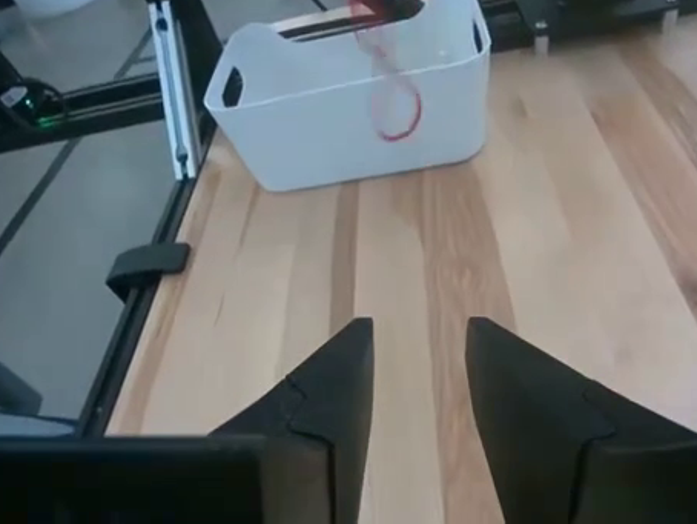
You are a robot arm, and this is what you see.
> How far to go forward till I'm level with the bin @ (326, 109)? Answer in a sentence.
The bin is 24.1 centimeters ahead.
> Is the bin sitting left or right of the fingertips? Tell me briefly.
My answer: left.
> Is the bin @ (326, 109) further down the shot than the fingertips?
No.
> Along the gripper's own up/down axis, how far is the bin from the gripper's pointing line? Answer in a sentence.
Offset is 2.8 centimeters up.
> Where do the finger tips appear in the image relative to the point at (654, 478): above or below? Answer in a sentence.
The finger tips appear above the point at (654, 478) in the image.
